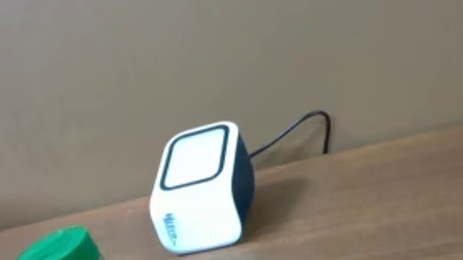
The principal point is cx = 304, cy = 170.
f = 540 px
### Relative to the camera, what is the 3D location of the white barcode scanner? Give three values in centimeters along the axes x right, y up, z backward.
(-9.7, -1.1, -52.1)

